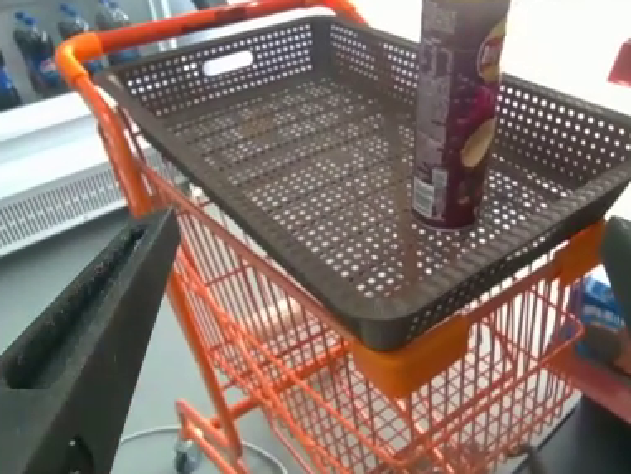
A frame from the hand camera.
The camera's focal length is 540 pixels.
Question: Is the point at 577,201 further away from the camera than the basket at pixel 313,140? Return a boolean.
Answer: False

